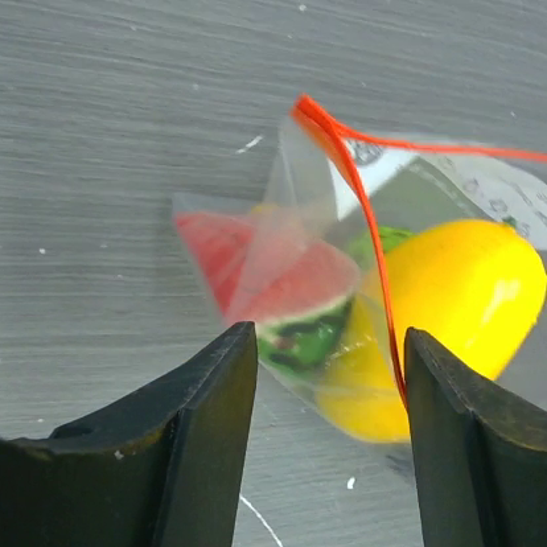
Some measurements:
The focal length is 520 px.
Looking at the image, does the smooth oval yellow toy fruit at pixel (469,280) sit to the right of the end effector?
Yep
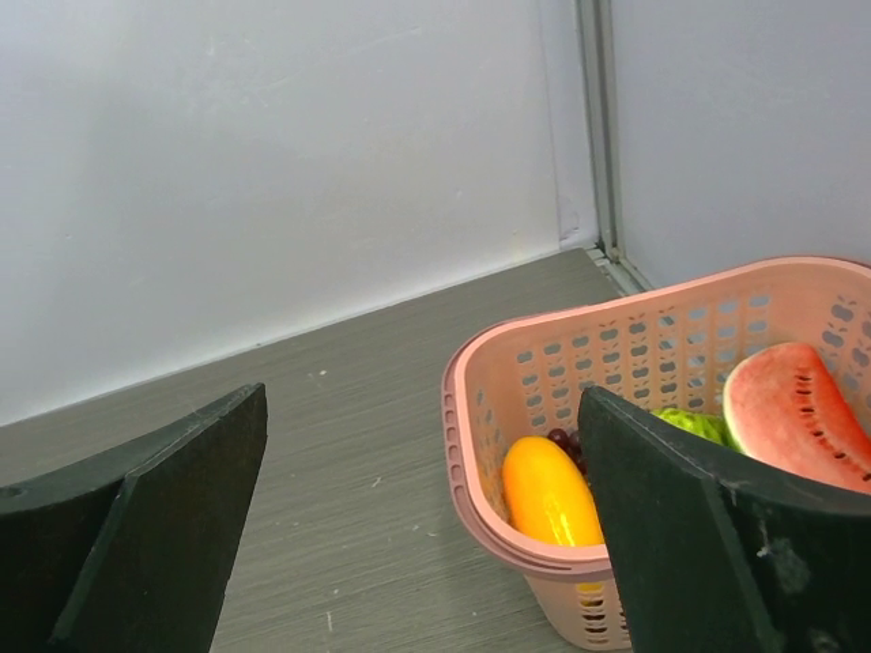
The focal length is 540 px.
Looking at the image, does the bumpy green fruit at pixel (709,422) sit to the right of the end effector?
Yep
